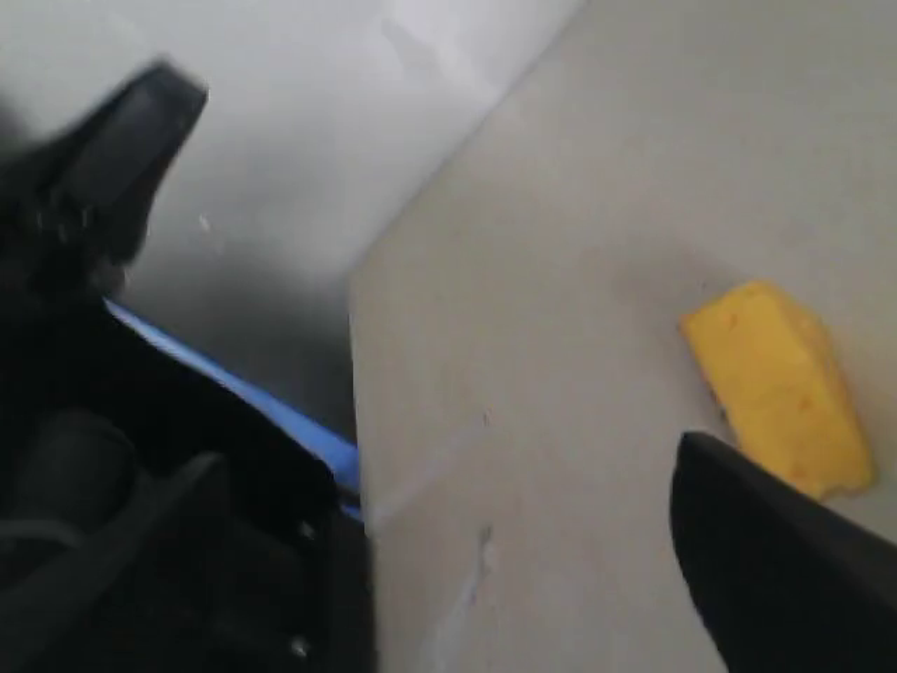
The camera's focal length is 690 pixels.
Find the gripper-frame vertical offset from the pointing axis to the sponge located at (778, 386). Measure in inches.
Shift 1.0 in down.
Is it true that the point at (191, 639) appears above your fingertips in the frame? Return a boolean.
False.
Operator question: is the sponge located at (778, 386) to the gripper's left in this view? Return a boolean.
false
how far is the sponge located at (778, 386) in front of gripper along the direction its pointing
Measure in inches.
I'd say 3.5 in.
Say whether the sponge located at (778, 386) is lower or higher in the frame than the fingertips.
In the frame, the sponge located at (778, 386) appears higher than the fingertips.
